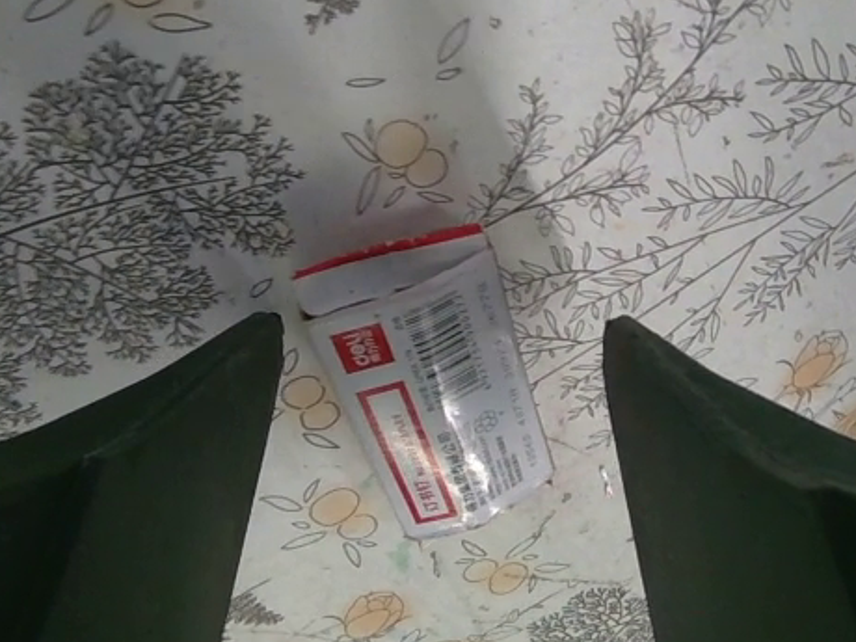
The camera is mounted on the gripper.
**Question:** i need the depth for the floral table cover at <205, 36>
No need to be exact.
**Answer:** Roughly 124 mm

**Question:** From the wrist camera view, is the floral table cover on the gripper's left side?
**Answer:** Yes

**Question:** Euclidean distance, fingertips → the barcode at <438, 326>? No need to be exact.
**Answer:** Roughly 10 mm

